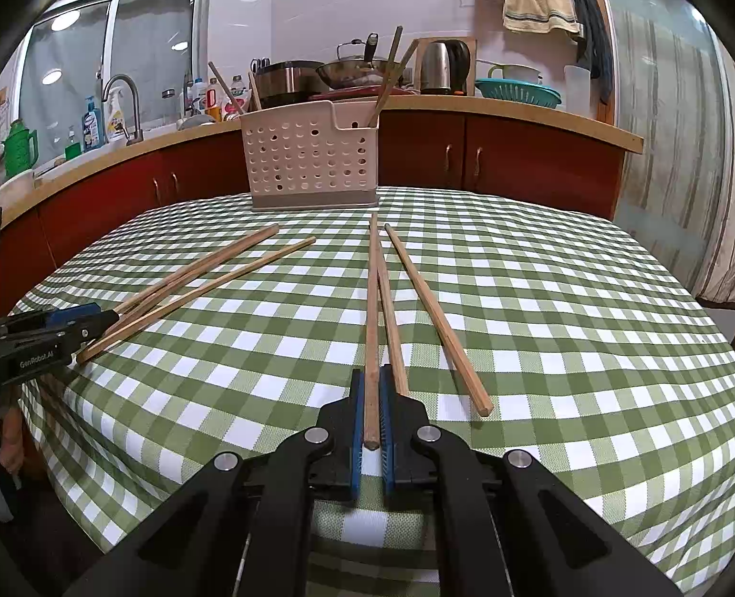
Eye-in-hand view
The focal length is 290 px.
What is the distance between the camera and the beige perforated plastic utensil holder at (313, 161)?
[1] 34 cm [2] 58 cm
[1]
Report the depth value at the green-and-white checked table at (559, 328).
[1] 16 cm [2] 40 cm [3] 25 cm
[1]
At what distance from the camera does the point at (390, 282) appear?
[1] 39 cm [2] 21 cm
[2]
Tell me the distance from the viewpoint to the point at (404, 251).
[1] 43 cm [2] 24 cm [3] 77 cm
[2]
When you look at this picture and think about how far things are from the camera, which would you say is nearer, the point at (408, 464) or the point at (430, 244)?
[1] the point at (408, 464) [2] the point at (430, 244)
[1]
